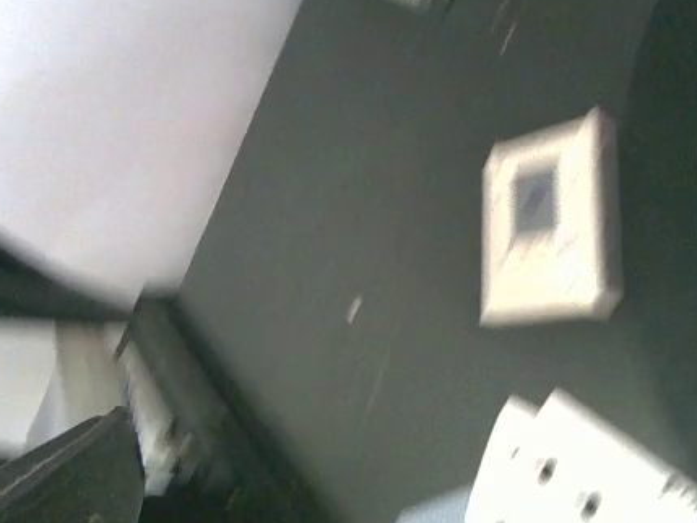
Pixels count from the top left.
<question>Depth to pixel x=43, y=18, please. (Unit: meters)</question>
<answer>~0.553 m</answer>
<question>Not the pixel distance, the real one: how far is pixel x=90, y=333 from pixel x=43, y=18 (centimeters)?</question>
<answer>~44.3 cm</answer>
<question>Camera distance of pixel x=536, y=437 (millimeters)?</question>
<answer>~308 mm</answer>
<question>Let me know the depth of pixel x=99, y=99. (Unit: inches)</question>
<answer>~23.8 in</answer>
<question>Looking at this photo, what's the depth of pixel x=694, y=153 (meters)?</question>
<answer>~0.272 m</answer>
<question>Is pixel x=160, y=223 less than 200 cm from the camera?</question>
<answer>Yes</answer>
